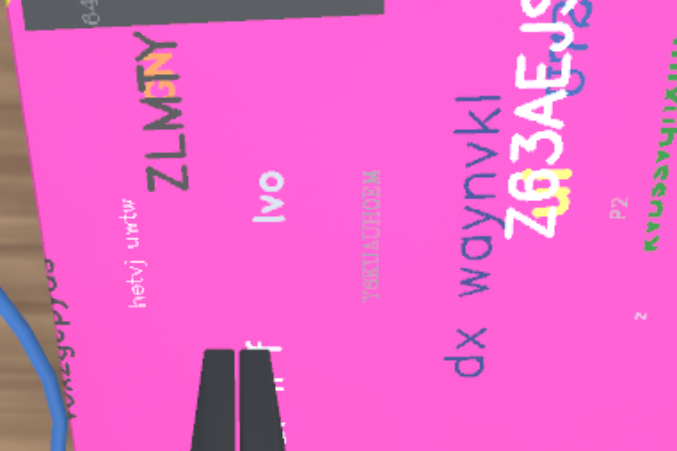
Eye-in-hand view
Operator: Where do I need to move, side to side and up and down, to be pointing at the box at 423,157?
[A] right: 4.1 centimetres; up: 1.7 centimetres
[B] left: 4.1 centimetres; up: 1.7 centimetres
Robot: A
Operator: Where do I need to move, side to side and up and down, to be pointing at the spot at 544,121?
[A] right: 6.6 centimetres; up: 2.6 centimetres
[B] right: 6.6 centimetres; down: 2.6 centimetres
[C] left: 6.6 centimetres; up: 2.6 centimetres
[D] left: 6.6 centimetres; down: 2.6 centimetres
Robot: A
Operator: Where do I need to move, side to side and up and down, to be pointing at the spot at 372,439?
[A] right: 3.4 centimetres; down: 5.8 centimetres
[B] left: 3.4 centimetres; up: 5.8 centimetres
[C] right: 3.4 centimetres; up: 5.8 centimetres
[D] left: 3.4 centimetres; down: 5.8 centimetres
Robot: A
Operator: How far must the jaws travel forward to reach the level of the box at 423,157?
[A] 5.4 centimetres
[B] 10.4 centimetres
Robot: A
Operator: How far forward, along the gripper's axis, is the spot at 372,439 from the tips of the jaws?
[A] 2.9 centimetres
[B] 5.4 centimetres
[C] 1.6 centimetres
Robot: B
